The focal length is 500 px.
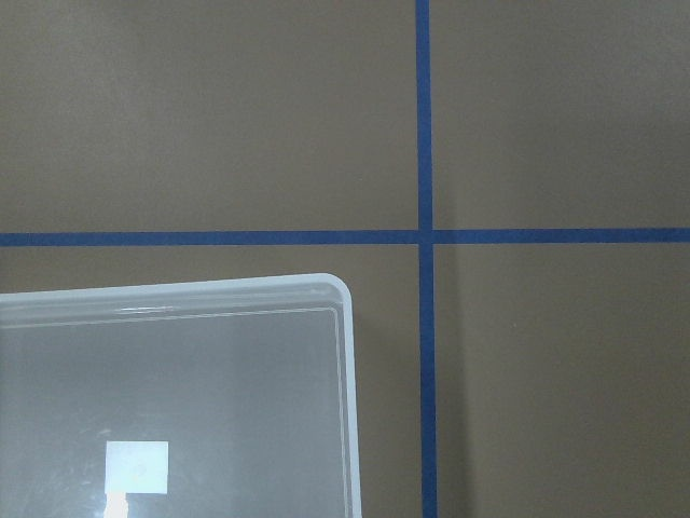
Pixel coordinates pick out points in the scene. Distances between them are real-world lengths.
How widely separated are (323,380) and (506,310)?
0.134 m

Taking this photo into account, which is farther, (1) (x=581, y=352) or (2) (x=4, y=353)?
(2) (x=4, y=353)

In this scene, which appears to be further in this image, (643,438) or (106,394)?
(106,394)

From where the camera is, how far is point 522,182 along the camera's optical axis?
0.351 metres

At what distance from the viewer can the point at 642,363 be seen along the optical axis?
33.5 cm

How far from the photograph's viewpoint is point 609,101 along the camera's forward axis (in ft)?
1.156

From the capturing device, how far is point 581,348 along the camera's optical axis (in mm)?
338

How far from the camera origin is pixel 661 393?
33.2 centimetres

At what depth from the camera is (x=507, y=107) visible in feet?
1.170

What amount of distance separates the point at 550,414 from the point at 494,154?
18.2cm

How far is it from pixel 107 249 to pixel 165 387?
10.9 centimetres

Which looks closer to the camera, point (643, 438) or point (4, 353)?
point (643, 438)

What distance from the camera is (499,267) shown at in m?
0.347

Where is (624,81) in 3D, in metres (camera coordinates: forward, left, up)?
(0.353, -0.197, 0.127)

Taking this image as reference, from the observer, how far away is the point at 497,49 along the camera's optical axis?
1.185 feet

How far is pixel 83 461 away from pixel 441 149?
13.18 inches

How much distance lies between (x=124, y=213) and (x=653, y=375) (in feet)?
1.265

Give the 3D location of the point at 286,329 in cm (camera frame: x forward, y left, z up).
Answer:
(35.0, 4.1, -4.7)

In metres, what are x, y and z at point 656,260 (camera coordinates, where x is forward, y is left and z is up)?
(0.340, -0.211, 0.001)

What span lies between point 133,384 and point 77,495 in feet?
0.282

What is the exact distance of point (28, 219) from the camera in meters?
0.372
